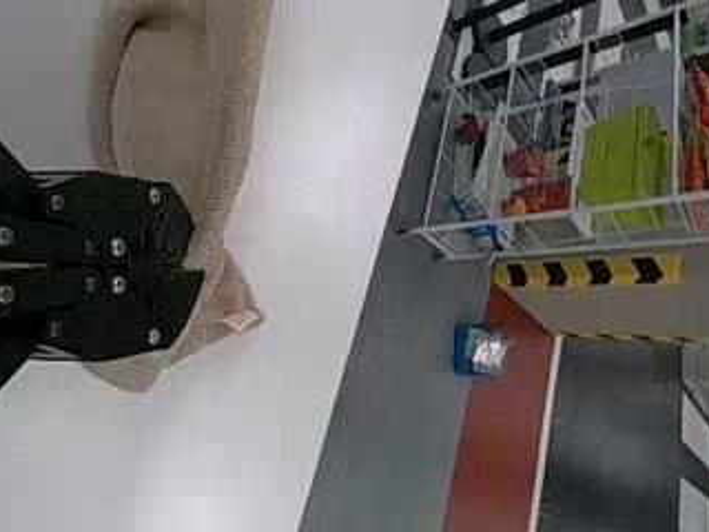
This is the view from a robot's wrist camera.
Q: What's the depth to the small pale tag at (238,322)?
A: Somewhere near 0.40 meters.
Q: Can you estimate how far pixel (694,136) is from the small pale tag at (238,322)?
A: Approximately 1.47 meters.
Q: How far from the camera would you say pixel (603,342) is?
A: Pixel (603,342) sits about 3.60 meters away.
